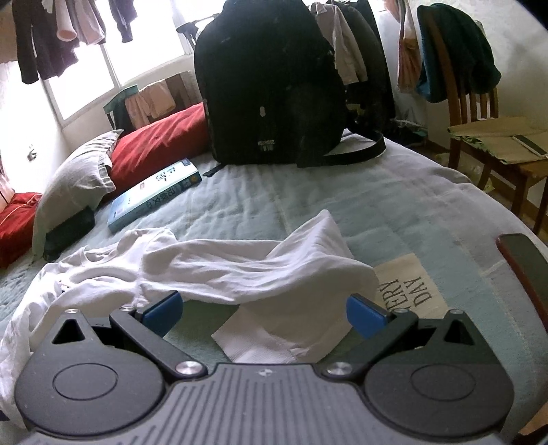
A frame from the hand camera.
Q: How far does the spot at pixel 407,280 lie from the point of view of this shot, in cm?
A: About 22.3 cm
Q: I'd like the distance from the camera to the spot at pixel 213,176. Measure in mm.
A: About 579 mm
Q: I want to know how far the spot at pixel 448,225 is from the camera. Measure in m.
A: About 0.261 m
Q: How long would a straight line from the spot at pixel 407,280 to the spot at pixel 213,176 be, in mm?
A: About 479 mm
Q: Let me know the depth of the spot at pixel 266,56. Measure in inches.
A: About 16.9 in
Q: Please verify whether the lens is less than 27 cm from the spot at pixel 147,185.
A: Nope
